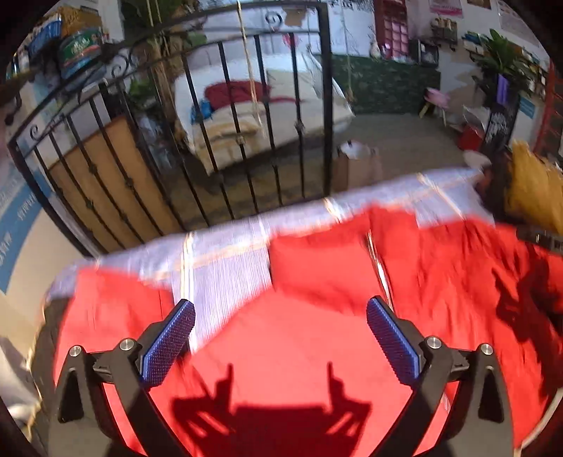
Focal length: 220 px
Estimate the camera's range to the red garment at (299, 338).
Close to 0.223 m.
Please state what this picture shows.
The picture shows red fabric spread over a pale checked cloth, with two gripper fingers in the foreground and a furnished room beyond a black metal railing.
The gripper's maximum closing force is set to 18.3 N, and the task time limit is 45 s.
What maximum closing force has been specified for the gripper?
The specified maximum closing force is 18.3 N.
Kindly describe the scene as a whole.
Two dark gripper fingers with ridged inner pads extend over bright red fabric, which lies on a light cloth with a checked pattern. Behind it stands a black wrought-iron railing, and beyond that is a room containing a white-covered seat or bed with cushions. Green plants and various household items are visible in the background.
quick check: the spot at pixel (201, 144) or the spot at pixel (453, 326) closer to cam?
The spot at pixel (453, 326) is the nearer one.
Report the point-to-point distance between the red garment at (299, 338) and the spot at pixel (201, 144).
About 1.191 m apart.
